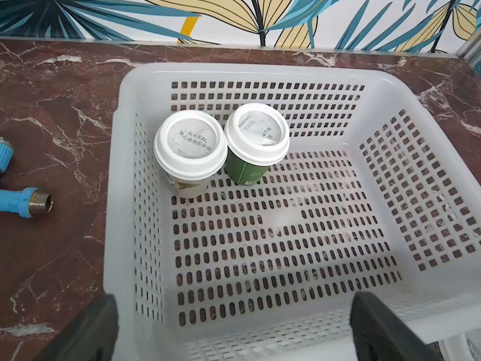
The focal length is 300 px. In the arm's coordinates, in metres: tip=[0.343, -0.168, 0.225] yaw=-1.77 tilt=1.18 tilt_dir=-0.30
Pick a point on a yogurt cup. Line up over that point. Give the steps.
Yogurt cup: at (191, 145)
Going straight down, the gripper lands at: (183, 355)
Offset right in the picture ≈ -0.010 m (measured parallel to the ground, though from here the point appears right of the landing spot)
Offset up in the picture ≈ 0.162 m
Picture right, in the arm's axes = (cos(yaw), sin(yaw)) = (cos(-1.77), sin(-1.77)) = (-0.198, -0.980)
Picture up, in the arm's axes = (-sin(yaw), cos(yaw)) = (0.980, -0.198)
Move = offset right × picture right + offset up × picture up = -0.010 × (-0.198, -0.980) + 0.162 × (0.980, -0.198) = (0.161, -0.022) m
Goal = tip + move = (0.343, -0.168) + (0.161, -0.022) = (0.504, -0.190) m
Distance to move = √(0.161² + (-0.022)²) = 0.162 m
Lined up already (within 0.02 m)? 0.162 ≥ 0.02, so no
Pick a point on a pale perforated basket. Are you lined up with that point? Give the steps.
Pale perforated basket: at (238, 269)
Going straight down, the gripper lands at: (183, 355)
Offset right in the picture ≈ 0.054 m
Offset up in the picture ≈ 0.074 m
Picture right, in the arm's axes = (cos(yaw), sin(yaw)) = (cos(-1.77), sin(-1.77)) = (-0.198, -0.980)
Picture up, in the arm's axes = (-sin(yaw), cos(yaw)) = (0.980, -0.198)
Move = offset right × picture right + offset up × picture up = 0.054 × (-0.198, -0.980) + 0.074 × (0.980, -0.198) = (0.062, -0.068) m
Goal = tip + move = (0.343, -0.168) + (0.062, -0.068) = (0.405, -0.236) m
Distance to move = √(0.062² + (-0.068)²) = 0.092 m
Lined up (within 0.02 m)? 0.092 ≥ 0.02, so no
